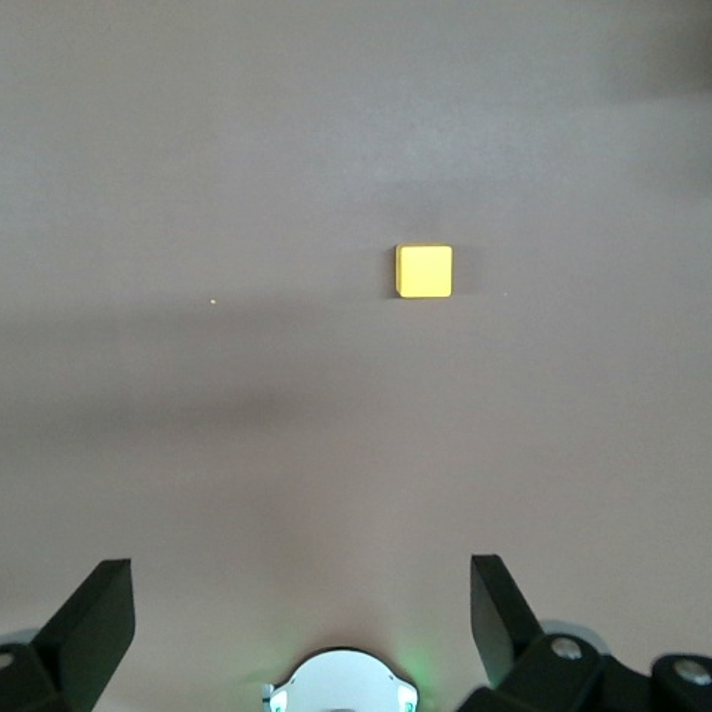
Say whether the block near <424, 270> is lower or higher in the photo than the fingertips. higher
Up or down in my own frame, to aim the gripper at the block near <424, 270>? up
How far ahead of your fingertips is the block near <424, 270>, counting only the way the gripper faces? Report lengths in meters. 0.412
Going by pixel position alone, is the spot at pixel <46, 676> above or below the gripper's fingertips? below
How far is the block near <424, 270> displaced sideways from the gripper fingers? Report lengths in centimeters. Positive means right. 9.7
